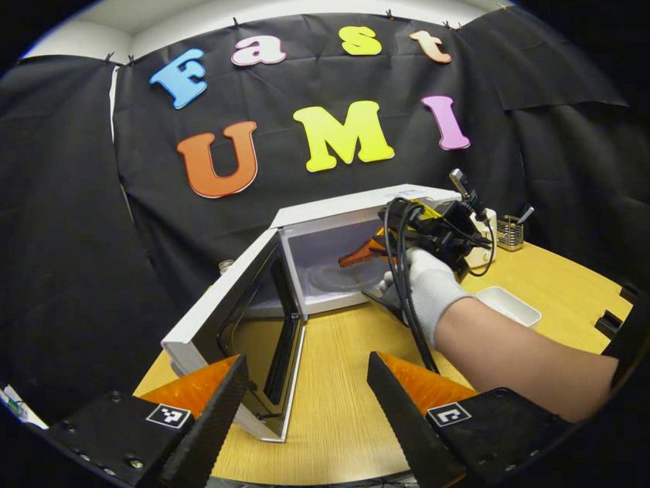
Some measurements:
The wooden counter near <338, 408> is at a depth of 270 millimeters.
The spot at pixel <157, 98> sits 628 millimeters from the camera.
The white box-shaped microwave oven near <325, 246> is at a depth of 665 millimeters.
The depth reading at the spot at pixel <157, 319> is 721 millimeters.
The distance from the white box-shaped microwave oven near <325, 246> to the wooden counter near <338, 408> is 468 millimeters.
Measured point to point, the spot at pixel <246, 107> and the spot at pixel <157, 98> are 388 millimeters apart.
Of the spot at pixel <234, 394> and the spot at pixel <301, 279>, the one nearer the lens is the spot at pixel <234, 394>.
